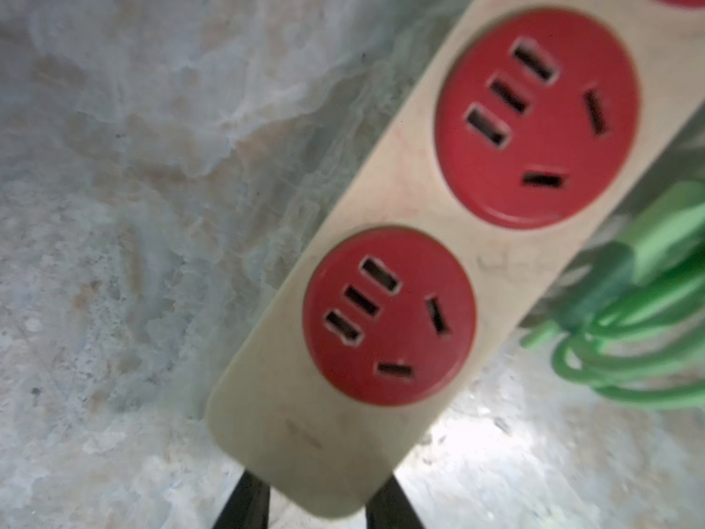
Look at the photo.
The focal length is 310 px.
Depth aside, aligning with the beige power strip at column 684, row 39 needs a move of 7.2 cm right and 10.0 cm up.
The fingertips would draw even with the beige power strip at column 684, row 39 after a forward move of 1.3 cm.
